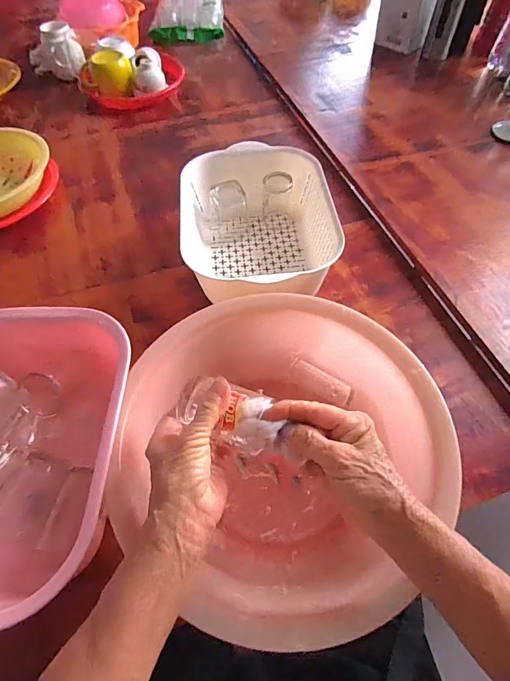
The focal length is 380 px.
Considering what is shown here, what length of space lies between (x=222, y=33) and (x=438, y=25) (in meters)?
0.571

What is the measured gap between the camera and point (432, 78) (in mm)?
1005

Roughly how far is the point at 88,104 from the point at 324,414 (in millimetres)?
1016

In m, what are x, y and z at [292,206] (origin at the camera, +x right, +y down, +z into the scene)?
(0.064, -0.230, 0.660)

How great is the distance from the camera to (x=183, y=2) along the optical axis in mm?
1107

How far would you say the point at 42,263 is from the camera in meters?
0.654

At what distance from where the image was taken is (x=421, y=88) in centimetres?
98.7

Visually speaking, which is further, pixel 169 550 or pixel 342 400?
pixel 342 400

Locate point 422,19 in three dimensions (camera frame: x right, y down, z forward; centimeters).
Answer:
(41.0, -78.4, 94.1)

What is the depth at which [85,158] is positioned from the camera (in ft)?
2.677

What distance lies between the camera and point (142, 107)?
3.031 feet

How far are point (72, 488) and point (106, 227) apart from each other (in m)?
0.460

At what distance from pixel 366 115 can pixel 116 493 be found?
2.938 ft

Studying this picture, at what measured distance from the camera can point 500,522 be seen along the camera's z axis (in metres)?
1.393

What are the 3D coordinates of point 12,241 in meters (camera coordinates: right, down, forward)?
(-0.436, -0.177, 0.691)

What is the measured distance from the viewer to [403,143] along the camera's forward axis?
0.763 metres

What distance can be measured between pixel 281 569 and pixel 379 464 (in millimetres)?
188

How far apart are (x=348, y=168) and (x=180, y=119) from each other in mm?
423

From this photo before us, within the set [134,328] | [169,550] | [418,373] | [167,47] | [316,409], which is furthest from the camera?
[167,47]

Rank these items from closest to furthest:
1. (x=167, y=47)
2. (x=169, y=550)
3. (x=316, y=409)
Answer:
(x=169, y=550), (x=316, y=409), (x=167, y=47)

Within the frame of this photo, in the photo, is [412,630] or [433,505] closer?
[433,505]

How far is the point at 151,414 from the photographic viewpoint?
0.414m

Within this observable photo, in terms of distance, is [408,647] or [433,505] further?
[408,647]
